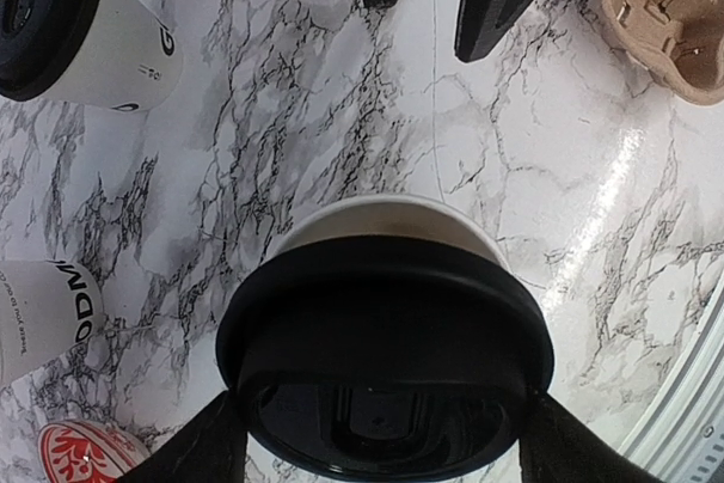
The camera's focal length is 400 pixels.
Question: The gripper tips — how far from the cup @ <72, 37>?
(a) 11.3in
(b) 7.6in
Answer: b

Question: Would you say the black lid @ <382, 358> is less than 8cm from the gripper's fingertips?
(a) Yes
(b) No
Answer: a

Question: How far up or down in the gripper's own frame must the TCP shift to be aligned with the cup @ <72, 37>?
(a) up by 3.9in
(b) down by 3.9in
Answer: a

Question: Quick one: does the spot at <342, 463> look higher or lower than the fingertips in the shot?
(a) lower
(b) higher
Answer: a

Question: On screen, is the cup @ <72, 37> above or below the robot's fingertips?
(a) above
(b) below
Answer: a

